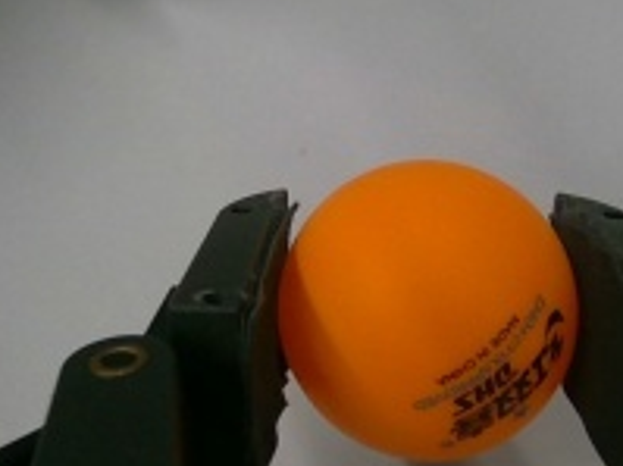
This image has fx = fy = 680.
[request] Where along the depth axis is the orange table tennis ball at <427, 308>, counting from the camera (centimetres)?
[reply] 6.7cm
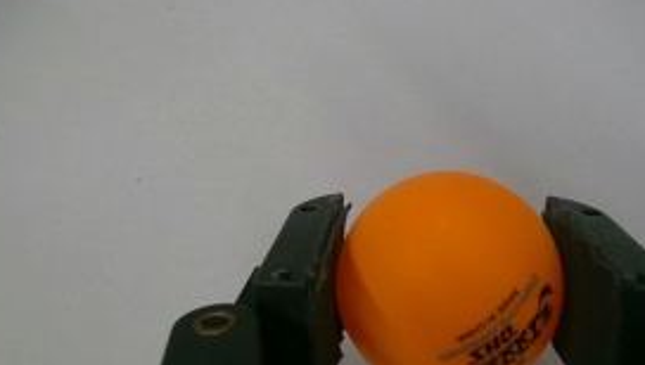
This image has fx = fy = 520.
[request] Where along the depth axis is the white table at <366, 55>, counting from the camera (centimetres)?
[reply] 17.0cm
